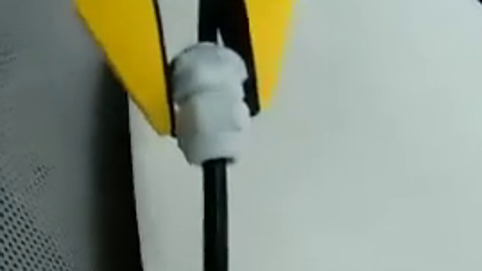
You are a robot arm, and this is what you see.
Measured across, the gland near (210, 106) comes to 2 centimeters.
